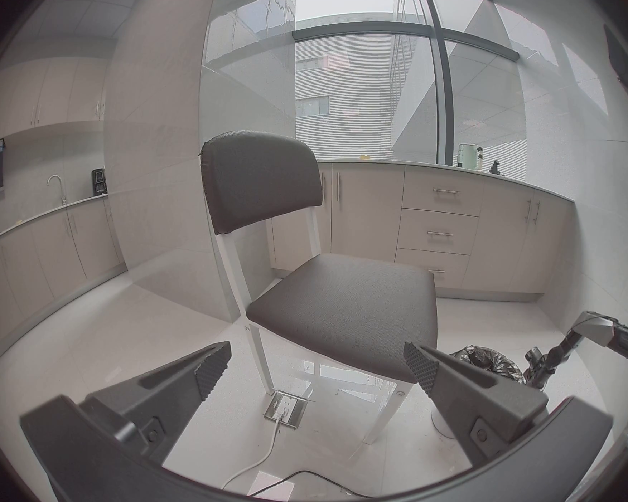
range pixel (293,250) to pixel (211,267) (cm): 52.6
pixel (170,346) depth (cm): 68.8
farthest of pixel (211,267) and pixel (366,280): pixel (211,267)
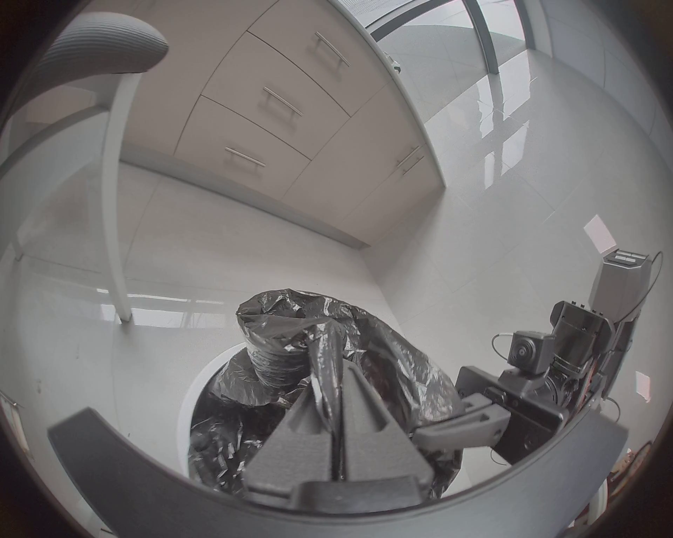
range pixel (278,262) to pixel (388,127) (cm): 71.4
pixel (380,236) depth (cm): 127.6
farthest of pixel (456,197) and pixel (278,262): pixel (456,197)
